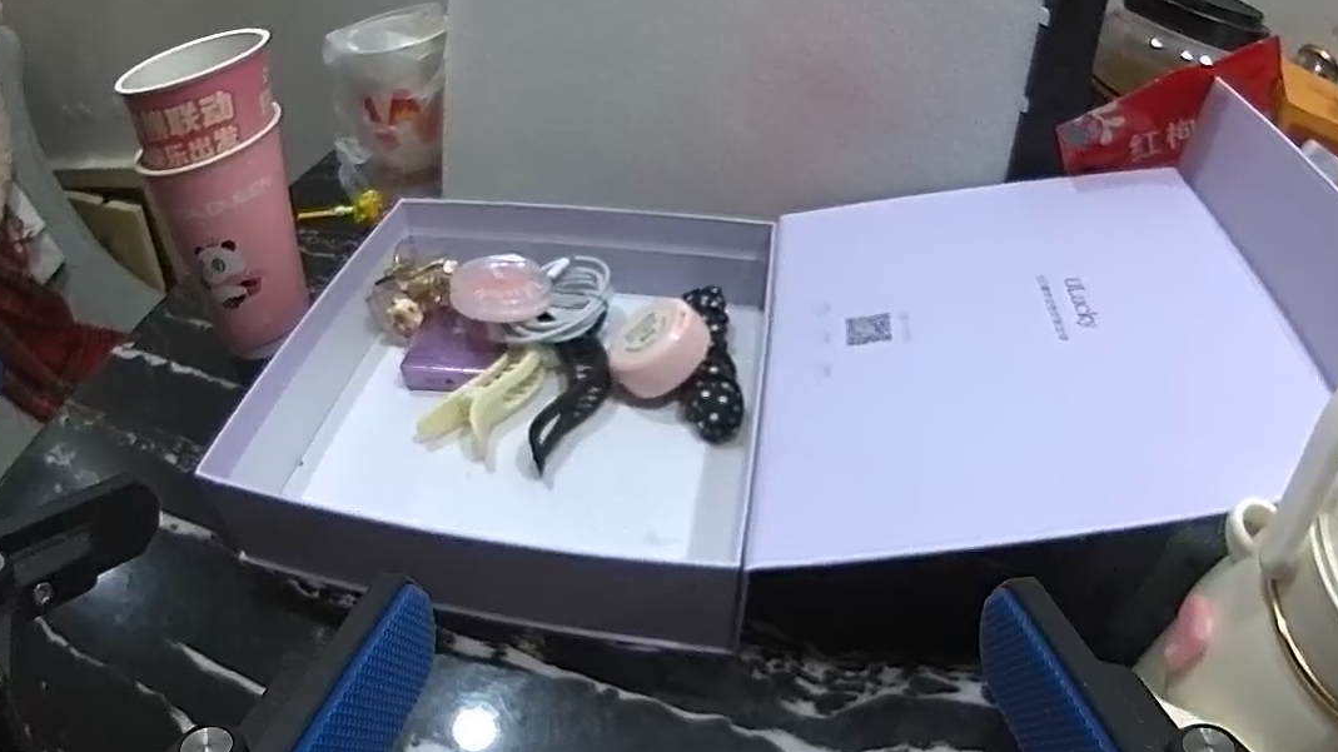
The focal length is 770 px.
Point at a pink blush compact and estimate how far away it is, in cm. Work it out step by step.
Location: (505, 289)
Edges: (449, 289), (550, 289)
Apparent span = 550 - 449 = 101 px
Physical span ≈ 5.0 cm
Depth = focal length * physical span / apparent span = 770 * 5.0 / 101 = 38.1 cm
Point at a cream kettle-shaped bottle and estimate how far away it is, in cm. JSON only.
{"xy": [1318, 606], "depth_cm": 13.8}
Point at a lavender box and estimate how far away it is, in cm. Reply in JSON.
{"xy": [976, 368], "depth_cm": 27.5}
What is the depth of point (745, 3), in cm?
36.4
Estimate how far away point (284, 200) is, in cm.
36.6
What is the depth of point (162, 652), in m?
0.252
